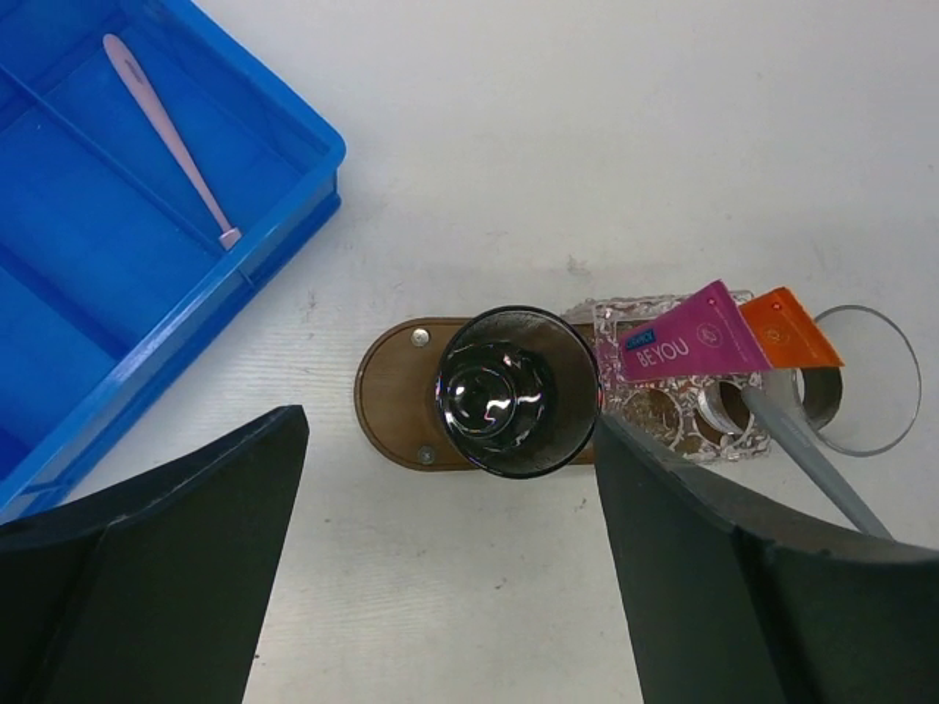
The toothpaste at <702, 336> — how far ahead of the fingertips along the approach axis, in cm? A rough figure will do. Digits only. 10
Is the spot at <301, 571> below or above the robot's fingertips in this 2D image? Below.
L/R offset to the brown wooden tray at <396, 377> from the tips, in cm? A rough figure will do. left 4
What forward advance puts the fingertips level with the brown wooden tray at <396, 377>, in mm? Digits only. 144
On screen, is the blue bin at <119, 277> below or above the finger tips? Above.
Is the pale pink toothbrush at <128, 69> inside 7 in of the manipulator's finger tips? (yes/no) No.
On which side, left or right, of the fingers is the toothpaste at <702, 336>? right
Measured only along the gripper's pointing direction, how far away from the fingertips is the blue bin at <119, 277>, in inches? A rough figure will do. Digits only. 7
